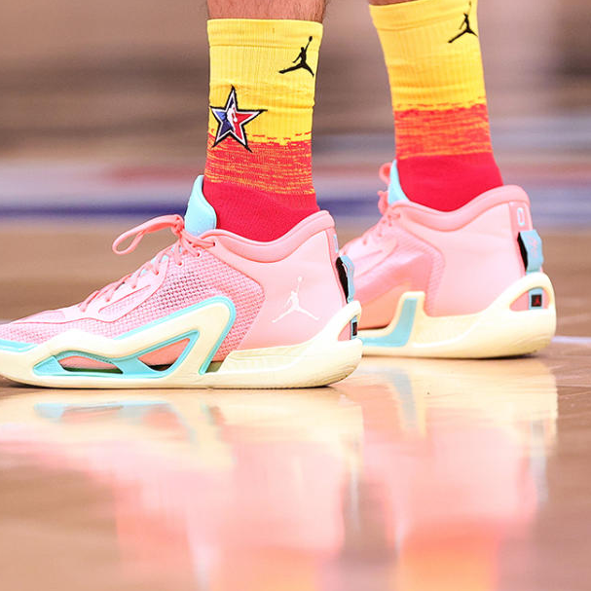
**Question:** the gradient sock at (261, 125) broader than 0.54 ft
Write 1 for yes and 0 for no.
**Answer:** 0

